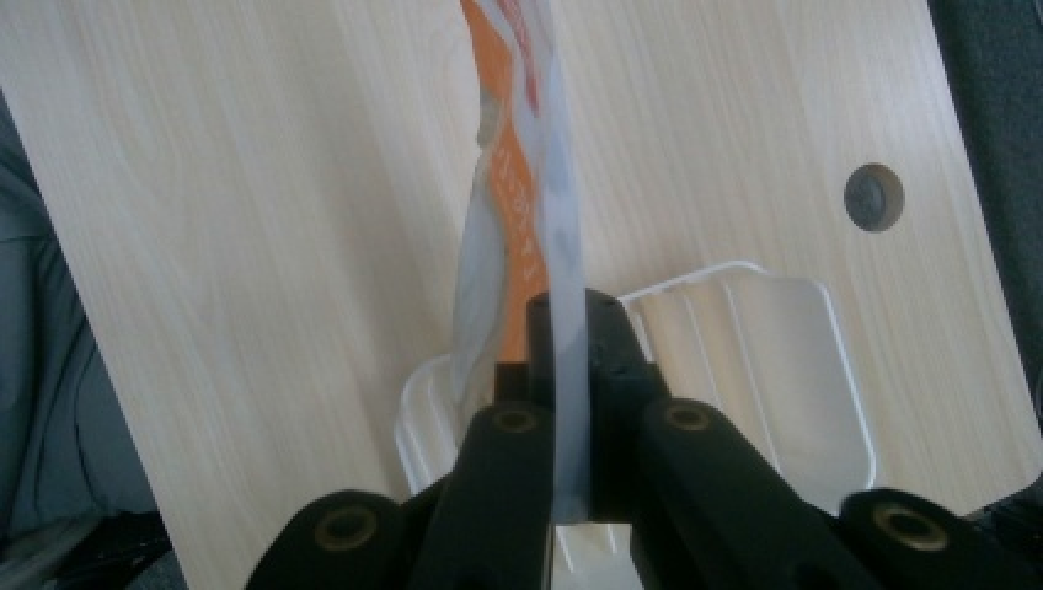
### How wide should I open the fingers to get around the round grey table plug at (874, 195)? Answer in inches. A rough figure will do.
2 inches

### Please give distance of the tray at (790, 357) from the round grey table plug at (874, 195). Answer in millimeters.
159 millimeters

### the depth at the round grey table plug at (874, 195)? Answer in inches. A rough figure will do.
15 inches

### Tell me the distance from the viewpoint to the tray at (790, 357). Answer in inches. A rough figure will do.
12 inches

